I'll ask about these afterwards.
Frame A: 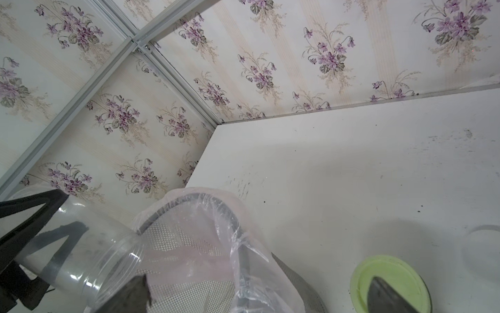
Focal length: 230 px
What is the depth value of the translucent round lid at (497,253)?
approximately 12.0 inches
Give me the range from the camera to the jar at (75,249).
approximately 9.0 inches
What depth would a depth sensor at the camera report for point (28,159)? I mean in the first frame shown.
approximately 22.1 inches
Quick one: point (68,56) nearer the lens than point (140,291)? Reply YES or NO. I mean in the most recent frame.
NO
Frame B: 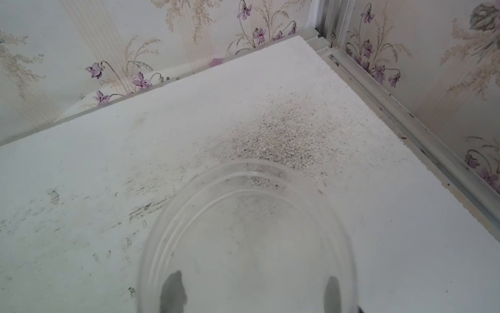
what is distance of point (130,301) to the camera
approximately 7.7 inches
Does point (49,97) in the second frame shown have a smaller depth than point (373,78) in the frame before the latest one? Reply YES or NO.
YES
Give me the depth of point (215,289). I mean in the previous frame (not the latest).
approximately 16.1 inches
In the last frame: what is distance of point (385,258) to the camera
approximately 7.8 inches
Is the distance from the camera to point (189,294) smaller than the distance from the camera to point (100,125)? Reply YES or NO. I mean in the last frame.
YES
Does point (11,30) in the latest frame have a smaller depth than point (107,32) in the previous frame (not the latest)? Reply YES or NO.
YES
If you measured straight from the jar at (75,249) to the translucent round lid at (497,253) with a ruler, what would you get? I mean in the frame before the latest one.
approximately 20.0 inches
